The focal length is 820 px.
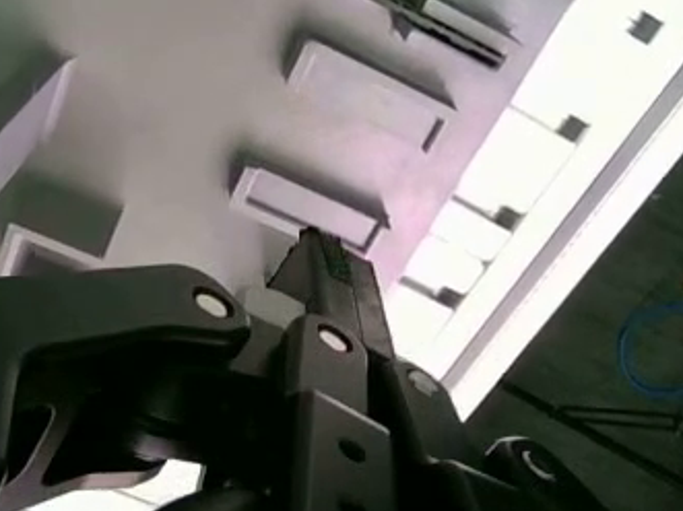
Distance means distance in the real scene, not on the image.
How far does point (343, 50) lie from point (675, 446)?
1349 mm

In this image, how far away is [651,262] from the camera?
1305 mm

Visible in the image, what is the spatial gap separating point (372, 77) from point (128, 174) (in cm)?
9.4

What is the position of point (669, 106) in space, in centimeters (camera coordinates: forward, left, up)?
(30.6, -11.5, 5.2)

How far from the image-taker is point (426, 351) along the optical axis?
348mm

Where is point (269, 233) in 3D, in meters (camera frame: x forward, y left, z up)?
(0.311, 0.028, 0.008)

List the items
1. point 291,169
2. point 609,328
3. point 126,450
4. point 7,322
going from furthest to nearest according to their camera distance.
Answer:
point 609,328 > point 291,169 > point 126,450 > point 7,322

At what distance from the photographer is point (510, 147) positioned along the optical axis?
0.309 meters

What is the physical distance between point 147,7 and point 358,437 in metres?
0.211

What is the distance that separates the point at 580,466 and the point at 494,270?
4.090ft

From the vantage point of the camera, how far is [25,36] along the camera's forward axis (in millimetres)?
272

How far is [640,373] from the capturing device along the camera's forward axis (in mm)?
1407

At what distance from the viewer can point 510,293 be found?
0.340 meters

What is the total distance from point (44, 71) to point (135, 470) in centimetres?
18.8

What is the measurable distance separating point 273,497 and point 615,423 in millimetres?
1288

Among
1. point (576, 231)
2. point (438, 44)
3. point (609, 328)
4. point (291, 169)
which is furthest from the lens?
point (609, 328)

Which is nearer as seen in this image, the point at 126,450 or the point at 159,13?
the point at 126,450

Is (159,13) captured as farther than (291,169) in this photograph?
No

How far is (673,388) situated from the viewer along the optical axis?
1.425 m

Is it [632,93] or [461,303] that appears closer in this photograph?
[632,93]

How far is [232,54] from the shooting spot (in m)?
0.280

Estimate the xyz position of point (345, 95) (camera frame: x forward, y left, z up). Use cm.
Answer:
(27.9, -0.1, 5.3)

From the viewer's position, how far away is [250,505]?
0.087 meters
